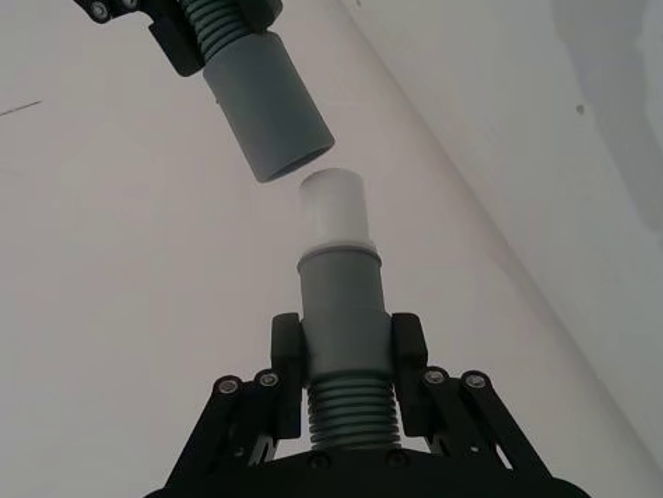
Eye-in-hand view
Query: how far away is the surface at (x=105, y=381) from the camera in this shot
Result: 45.3 cm
Query: Depth check: which is nearer the camera, the surface at (x=76, y=343) or the surface at (x=132, y=41)?
Result: the surface at (x=76, y=343)
Query: Depth of the surface at (x=88, y=390) from the viewer?
Result: 45.2 cm
Query: At what distance from the camera does the surface at (x=281, y=403) appear?
Result: 14.6 cm
